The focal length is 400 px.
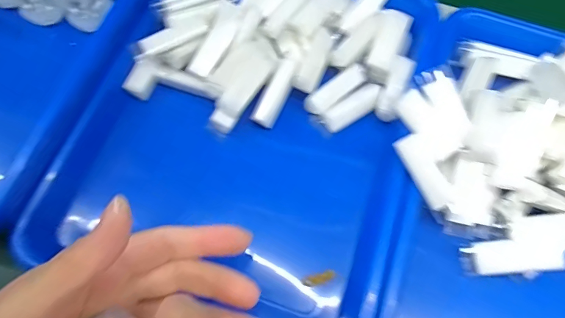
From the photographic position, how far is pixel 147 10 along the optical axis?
333 millimetres

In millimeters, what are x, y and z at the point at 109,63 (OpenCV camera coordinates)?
(-140, -77, 318)

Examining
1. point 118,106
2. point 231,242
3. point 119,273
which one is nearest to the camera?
point 119,273

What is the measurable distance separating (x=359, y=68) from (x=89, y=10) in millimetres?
230

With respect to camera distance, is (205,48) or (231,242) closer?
(231,242)

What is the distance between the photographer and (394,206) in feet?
0.954

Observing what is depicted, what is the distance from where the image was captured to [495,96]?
0.302 meters

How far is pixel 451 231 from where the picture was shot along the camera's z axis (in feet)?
0.978

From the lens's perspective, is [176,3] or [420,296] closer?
[420,296]

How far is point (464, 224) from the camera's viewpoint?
296mm

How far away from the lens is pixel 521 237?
0.295 meters

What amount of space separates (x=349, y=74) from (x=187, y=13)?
144mm

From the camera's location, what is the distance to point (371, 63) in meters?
0.333

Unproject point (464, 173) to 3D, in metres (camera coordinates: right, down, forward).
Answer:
(0.133, 0.010, 0.297)

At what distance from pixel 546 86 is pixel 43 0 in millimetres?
428

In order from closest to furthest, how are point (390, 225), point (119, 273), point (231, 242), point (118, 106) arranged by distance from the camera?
point (119, 273), point (231, 242), point (390, 225), point (118, 106)

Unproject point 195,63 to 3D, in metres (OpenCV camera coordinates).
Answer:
(-0.071, -0.078, 0.322)

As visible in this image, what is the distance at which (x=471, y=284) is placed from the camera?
12.13 inches

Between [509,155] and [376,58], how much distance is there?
0.413 feet

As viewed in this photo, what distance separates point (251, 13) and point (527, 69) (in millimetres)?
242

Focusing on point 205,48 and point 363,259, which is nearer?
point 363,259

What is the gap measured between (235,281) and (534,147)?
231 millimetres

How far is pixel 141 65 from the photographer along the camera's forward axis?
1.056 ft
